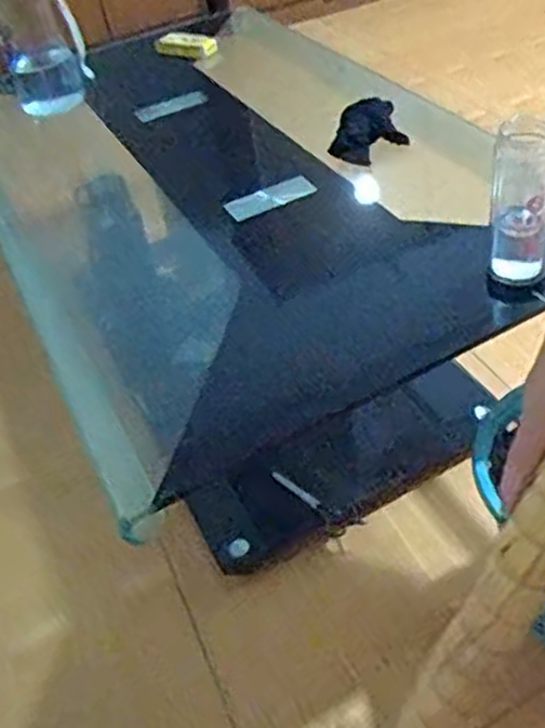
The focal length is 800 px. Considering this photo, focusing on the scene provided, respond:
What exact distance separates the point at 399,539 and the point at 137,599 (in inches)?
15.16

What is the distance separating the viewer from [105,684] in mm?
1176

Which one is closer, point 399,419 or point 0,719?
point 0,719

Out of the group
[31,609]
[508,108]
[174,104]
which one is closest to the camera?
[31,609]

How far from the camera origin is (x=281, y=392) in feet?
4.037

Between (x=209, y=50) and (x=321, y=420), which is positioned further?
(x=209, y=50)

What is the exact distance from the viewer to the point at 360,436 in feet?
4.157

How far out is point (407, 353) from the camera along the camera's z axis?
1305mm

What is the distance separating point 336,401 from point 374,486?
141 mm

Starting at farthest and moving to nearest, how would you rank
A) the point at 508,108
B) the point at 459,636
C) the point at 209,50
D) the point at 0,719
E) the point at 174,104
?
the point at 508,108
the point at 209,50
the point at 174,104
the point at 0,719
the point at 459,636

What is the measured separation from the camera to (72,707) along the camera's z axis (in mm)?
1154

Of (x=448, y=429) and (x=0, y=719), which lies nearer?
(x=0, y=719)

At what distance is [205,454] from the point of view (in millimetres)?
1197

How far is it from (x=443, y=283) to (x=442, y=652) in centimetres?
87.1

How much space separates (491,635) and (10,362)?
53.69 inches

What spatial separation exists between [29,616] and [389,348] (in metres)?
0.665

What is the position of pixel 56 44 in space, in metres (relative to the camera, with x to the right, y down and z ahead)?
(-0.396, -0.584, 1.434)

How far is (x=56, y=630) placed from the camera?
1.231m

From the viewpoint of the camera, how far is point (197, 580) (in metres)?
1.245

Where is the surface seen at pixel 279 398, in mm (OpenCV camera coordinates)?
(12, 49, 1228)

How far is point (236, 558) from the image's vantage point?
1.213 m

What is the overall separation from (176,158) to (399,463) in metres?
0.645

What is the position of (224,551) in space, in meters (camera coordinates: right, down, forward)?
(-0.066, 0.262, 1.202)
